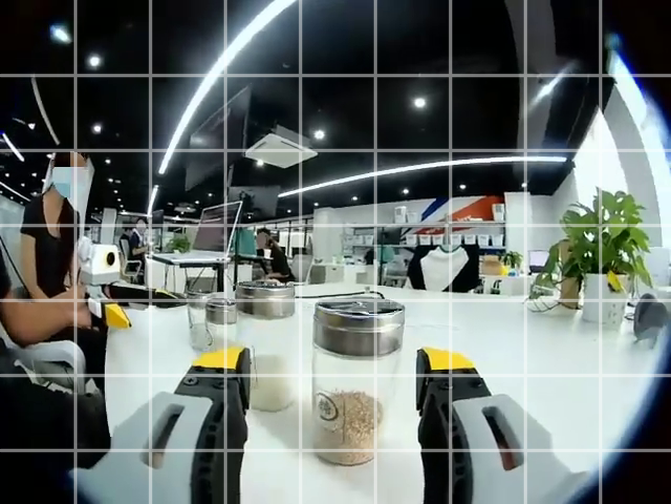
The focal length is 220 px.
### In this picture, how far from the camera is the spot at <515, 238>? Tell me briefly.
Around 11.4 feet.

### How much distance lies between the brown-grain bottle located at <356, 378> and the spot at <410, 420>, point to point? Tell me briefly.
0.4 feet or so.

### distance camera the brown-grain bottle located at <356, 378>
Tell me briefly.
Estimated at 0.3 feet.

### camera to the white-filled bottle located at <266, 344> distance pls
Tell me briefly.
0.5 feet.

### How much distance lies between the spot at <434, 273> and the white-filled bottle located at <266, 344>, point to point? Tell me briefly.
Just about 3.8 feet.

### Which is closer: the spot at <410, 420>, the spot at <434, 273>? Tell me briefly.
The spot at <410, 420> is in front.

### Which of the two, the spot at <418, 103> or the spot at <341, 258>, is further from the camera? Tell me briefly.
The spot at <341, 258> is further.

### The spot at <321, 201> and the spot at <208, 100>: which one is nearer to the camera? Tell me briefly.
That would be the spot at <208, 100>.

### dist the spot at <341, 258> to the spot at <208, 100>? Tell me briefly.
12.2 feet

